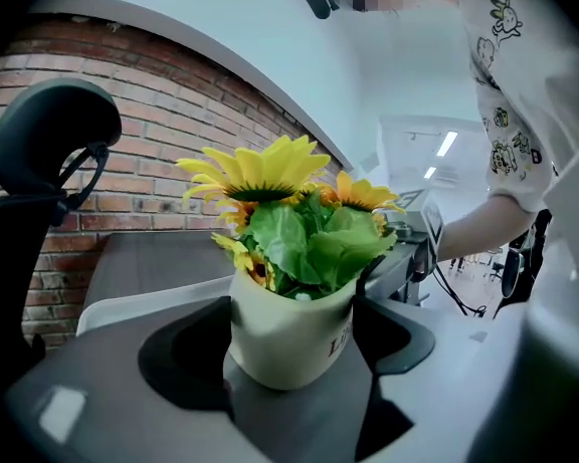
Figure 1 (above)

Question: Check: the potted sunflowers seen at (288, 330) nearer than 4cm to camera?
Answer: No.

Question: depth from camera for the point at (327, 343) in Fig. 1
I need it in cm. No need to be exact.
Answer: Roughly 8cm.

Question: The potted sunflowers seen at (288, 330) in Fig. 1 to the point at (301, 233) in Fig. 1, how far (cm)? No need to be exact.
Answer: Roughly 5cm.

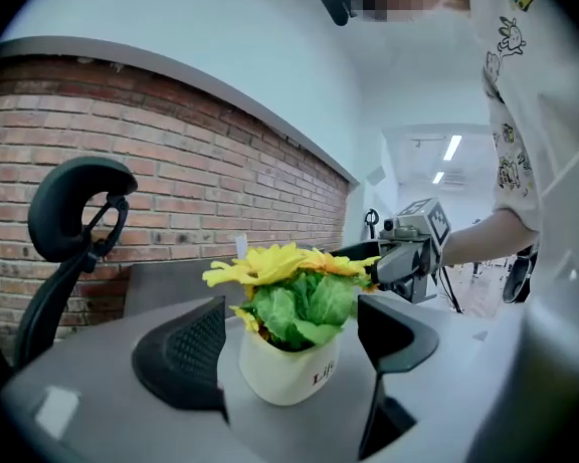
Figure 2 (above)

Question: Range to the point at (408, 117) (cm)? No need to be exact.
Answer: Roughly 111cm.

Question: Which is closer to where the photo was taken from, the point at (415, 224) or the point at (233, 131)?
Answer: The point at (415, 224).

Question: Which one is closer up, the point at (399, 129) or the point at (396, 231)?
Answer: The point at (396, 231).

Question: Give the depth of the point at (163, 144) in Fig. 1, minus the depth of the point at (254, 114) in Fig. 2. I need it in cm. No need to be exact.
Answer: -20cm.

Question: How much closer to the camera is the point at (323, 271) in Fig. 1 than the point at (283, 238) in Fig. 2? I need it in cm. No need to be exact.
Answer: 82cm.

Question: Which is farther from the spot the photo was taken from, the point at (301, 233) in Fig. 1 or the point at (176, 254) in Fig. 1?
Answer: The point at (176, 254) in Fig. 1.

